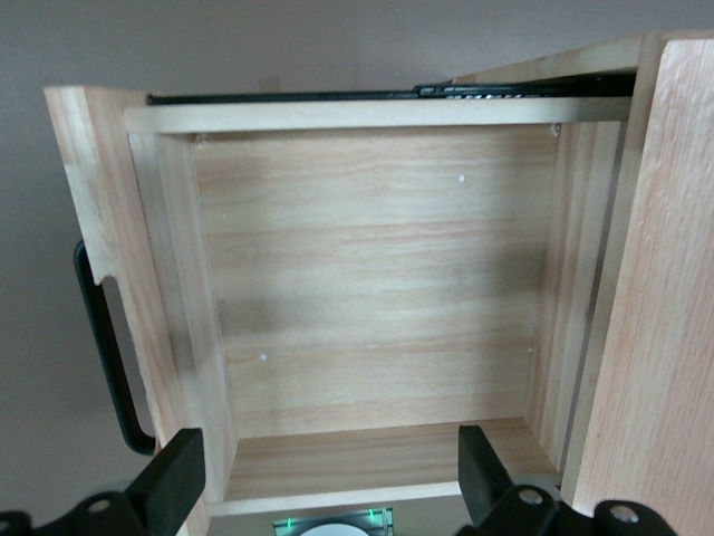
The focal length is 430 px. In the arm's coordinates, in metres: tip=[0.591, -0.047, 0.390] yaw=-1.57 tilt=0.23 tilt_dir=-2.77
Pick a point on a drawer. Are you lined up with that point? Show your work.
Drawer: at (368, 280)
Going straight down, the gripper lands at: (322, 258)
Error right in the picture ≈ 0.035 m
Error up in the picture ≈ -0.020 m
Picture right, in the arm's axes = (cos(yaw), sin(yaw)) = (cos(-1.57), sin(-1.57)) = (0.001, -1.000)
Picture up, in the arm's axes = (-sin(yaw), cos(yaw)) = (1.000, 0.001)
Move = error right × picture right + error up × picture up = 0.035 × (0.001, -1.000) + (-0.020) × (1.000, 0.001) = (-0.020, -0.035) m
Goal = tip + move = (0.591, -0.047) + (-0.020, -0.035) = (0.571, -0.082) m
Distance to move = √((-0.020)² + (-0.035)²) = 0.040 m
Lined up (within 0.02 m)? 0.040 ≥ 0.02, so no
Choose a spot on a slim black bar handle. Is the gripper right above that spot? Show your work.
Slim black bar handle: at (106, 347)
Going straight down, the gripper lands at: (322, 258)
Error right in the picture ≈ -0.142 m
Error up in the picture ≈ -0.036 m
Picture right, in the arm's axes = (cos(yaw), sin(yaw)) = (cos(-1.57), sin(-1.57)) = (0.001, -1.000)
Picture up, in the arm's axes = (-sin(yaw), cos(yaw)) = (1.000, 0.001)
Move = error right × picture right + error up × picture up = -0.142 × (0.001, -1.000) + (-0.036) × (1.000, 0.001) = (-0.036, 0.142) m
Goal = tip + move = (0.591, -0.047) + (-0.036, 0.142) = (0.555, 0.095) m
Distance to move = √((-0.036)² + 0.142²) = 0.146 m
Lined up (within 0.02 m)? 0.146 ≥ 0.02, so no
